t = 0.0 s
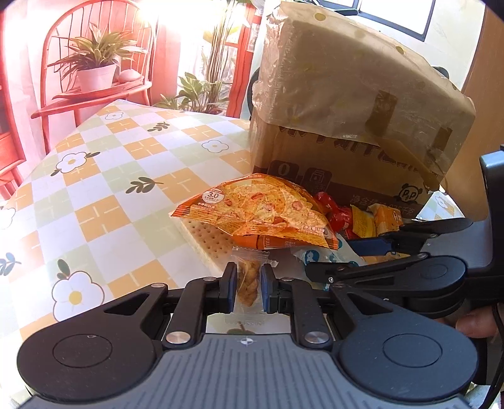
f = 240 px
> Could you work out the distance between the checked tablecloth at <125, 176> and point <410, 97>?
364 mm
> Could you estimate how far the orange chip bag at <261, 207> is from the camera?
194 mm
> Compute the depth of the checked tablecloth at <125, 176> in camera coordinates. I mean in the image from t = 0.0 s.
282 mm
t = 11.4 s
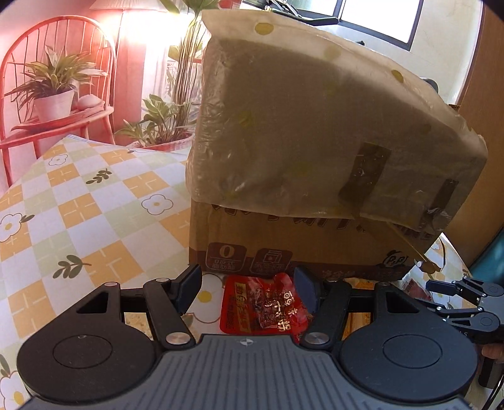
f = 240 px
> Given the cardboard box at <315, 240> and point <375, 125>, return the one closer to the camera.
point <375, 125>
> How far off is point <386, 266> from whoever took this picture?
249 mm
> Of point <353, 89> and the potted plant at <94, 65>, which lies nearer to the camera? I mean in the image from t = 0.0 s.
point <353, 89>
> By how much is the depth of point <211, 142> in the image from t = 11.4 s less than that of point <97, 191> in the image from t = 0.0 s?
108 mm
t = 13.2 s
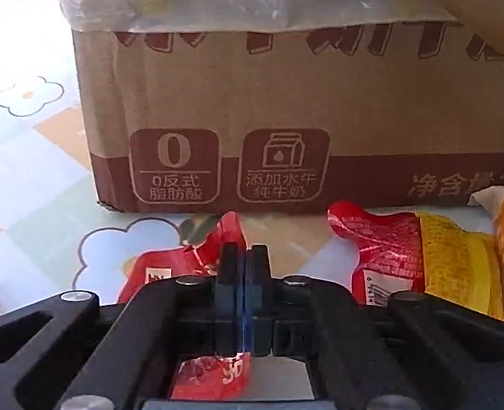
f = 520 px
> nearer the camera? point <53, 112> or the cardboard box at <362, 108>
the cardboard box at <362, 108>
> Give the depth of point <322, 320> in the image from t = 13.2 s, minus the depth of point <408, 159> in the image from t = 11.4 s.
-57 mm
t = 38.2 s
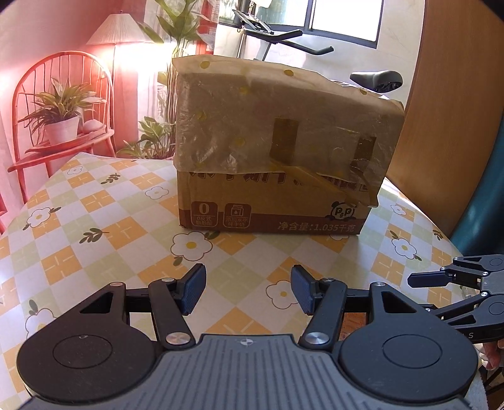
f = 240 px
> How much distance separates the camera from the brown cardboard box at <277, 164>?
275 mm
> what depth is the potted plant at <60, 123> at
583 mm
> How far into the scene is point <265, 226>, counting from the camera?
338 mm
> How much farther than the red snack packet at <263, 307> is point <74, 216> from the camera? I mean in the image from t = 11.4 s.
33 mm
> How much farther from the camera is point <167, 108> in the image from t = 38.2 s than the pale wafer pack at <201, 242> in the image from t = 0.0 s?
722 mm
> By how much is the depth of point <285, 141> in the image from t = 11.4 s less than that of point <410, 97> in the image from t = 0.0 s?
51 mm
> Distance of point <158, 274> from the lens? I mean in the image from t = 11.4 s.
226 mm
